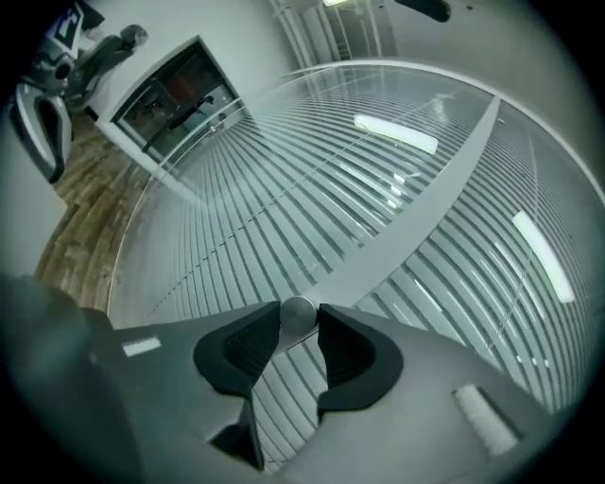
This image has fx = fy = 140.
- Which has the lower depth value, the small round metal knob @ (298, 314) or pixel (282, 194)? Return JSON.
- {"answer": "small round metal knob @ (298, 314)"}
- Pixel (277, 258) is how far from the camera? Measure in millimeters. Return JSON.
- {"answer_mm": 187}
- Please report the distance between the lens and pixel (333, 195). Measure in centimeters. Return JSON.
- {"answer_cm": 19.9}
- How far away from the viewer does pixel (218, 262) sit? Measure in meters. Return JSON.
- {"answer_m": 0.221}
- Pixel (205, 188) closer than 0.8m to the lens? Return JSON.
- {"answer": true}
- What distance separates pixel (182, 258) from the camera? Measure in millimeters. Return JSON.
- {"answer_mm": 261}
